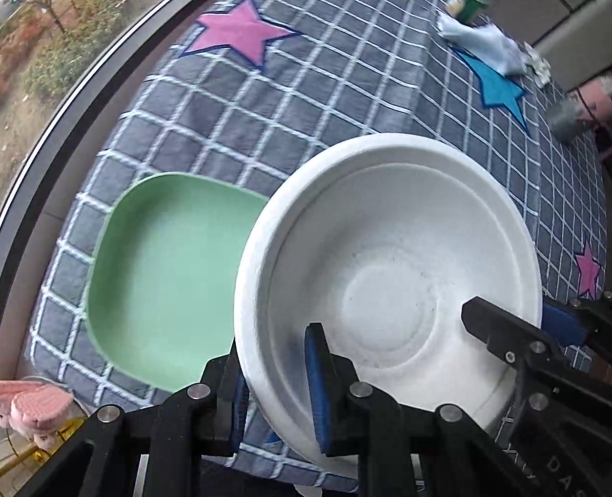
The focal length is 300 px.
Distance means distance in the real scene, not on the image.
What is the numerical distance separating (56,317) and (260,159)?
0.722ft

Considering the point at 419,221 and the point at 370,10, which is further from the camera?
the point at 370,10

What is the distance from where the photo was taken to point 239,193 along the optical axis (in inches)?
7.96

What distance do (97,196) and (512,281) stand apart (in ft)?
0.936

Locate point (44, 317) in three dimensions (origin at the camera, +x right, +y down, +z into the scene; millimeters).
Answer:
(-217, 57, 174)

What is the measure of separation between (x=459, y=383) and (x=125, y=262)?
0.222 m

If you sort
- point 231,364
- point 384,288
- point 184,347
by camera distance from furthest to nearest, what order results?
point 184,347
point 384,288
point 231,364

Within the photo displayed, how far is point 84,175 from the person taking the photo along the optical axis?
66.4 cm

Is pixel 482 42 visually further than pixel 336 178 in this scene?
Yes

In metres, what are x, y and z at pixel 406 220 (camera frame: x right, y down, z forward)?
(0.048, -0.014, 0.137)

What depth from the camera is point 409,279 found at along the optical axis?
5.75 inches

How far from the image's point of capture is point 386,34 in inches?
11.83

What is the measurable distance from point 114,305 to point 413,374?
0.194 metres

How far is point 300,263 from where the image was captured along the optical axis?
12.5cm

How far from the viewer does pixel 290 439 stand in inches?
3.42

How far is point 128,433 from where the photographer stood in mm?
58

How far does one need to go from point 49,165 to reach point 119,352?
0.676 m

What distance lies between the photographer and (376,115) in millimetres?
273

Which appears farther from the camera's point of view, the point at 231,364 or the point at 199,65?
the point at 199,65

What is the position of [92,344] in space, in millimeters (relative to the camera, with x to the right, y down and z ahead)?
(-168, 76, 185)

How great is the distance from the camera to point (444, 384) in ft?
0.419

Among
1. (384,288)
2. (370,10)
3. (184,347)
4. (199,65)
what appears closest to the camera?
(384,288)

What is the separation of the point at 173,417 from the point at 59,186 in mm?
832
